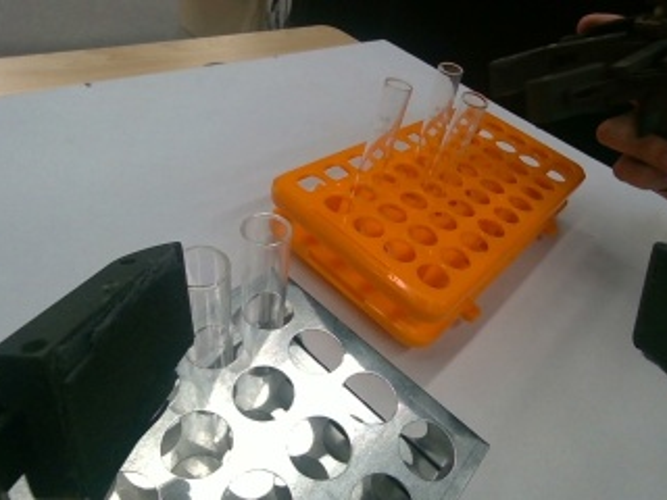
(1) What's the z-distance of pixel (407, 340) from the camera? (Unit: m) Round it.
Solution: 0.24 meters
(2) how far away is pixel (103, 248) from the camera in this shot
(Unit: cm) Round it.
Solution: 26 centimeters
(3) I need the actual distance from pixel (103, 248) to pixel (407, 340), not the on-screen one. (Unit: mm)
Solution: 177 millimeters
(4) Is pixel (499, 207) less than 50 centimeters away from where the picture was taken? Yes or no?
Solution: yes
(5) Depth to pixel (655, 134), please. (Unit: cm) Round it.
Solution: 28 centimeters
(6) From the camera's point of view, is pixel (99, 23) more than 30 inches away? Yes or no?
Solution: yes
